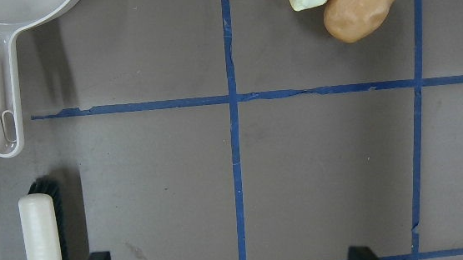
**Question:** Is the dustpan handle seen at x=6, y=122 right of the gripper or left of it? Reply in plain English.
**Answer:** Relative to my fingers, the dustpan handle seen at x=6, y=122 is on my left.

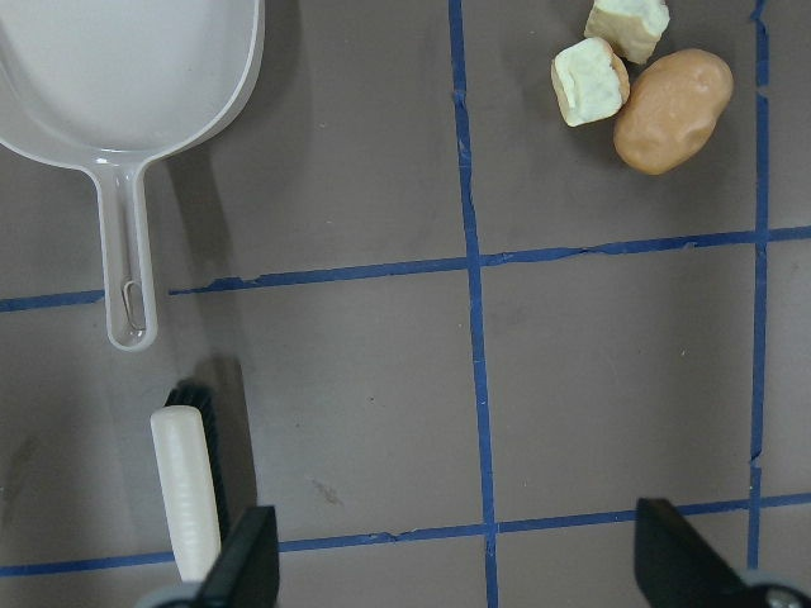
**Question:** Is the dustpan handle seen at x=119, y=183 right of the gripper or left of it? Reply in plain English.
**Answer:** Relative to my fingers, the dustpan handle seen at x=119, y=183 is on my left.

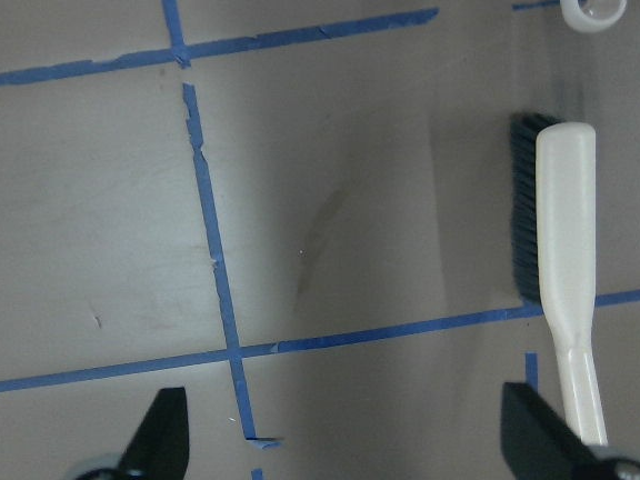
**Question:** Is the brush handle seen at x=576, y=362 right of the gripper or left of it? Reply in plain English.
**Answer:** Relative to my fingers, the brush handle seen at x=576, y=362 is on my right.

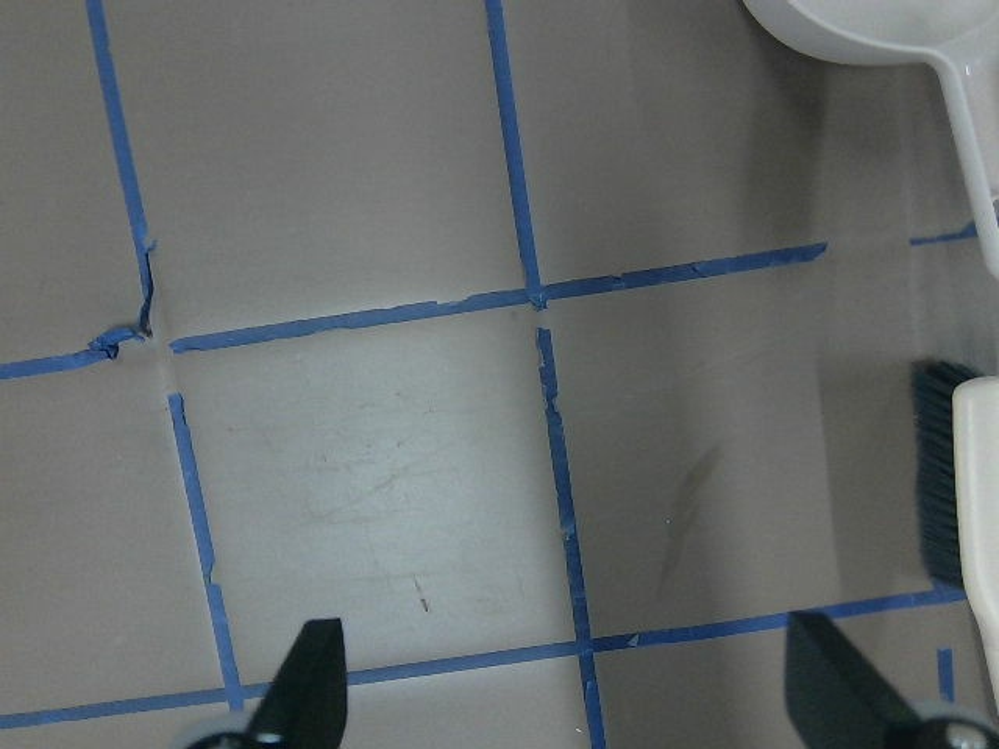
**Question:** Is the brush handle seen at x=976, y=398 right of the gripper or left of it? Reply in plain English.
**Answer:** Relative to my fingers, the brush handle seen at x=976, y=398 is on my right.

